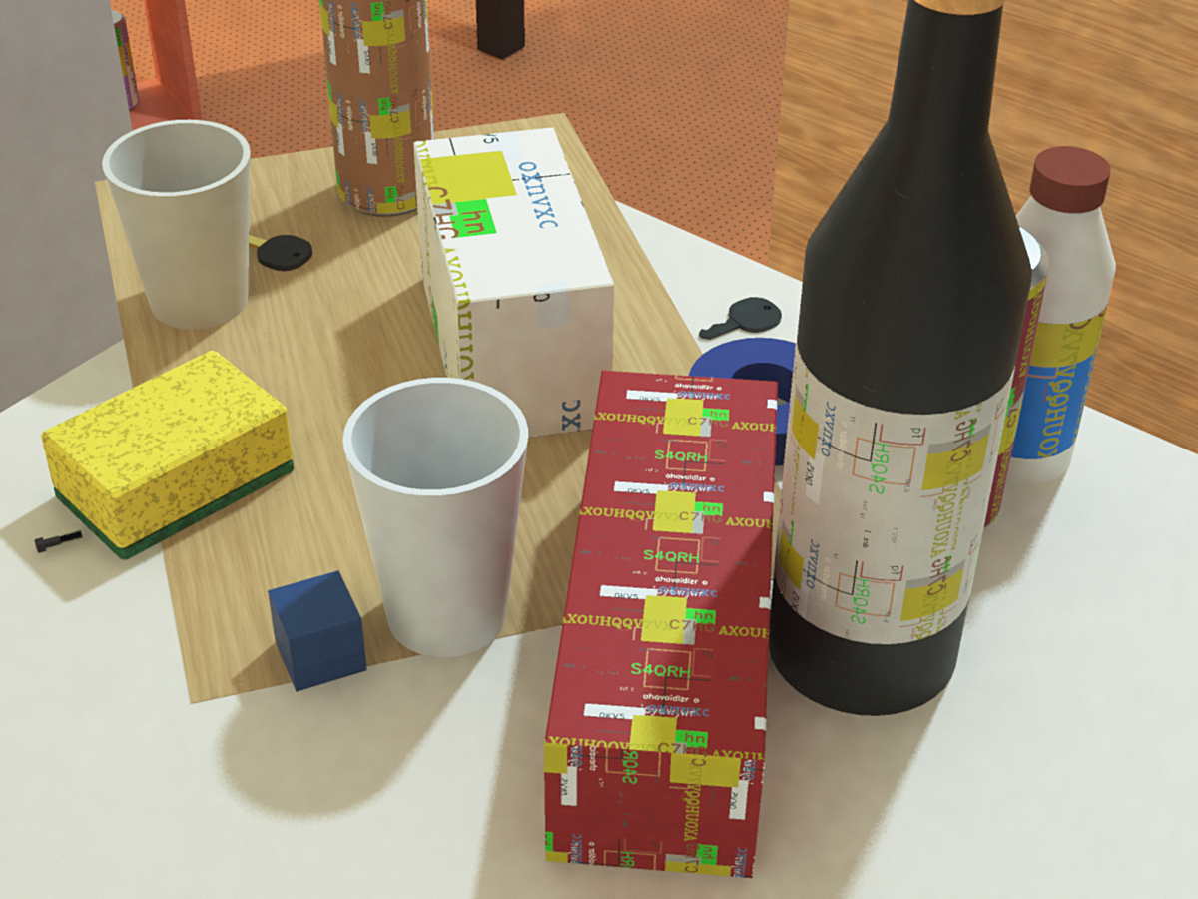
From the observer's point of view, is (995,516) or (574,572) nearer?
(574,572)

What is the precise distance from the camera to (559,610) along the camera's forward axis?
75.4cm

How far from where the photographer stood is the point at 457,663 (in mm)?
732

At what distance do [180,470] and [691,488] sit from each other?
21.7 cm

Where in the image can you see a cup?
(443, 531)

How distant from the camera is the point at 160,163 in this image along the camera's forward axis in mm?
894

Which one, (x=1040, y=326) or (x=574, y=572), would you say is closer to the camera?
(x=574, y=572)

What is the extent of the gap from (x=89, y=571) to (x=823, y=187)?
74.7 centimetres

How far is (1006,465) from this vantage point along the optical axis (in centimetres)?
77.5

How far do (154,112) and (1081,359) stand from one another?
202.7cm

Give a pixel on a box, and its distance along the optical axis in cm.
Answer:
(515, 274), 79.7 cm

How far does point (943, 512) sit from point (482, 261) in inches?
10.02

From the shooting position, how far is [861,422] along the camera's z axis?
2.048 feet

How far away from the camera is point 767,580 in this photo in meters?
0.678

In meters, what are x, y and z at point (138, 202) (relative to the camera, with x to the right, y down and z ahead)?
(-0.210, -0.113, 0.843)

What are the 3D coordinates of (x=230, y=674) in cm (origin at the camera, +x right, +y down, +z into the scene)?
(-14.5, 8.8, 72.6)

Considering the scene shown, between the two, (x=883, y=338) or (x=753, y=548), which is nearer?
(x=883, y=338)

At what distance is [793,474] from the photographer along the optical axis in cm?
66.9

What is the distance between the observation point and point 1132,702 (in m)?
0.720
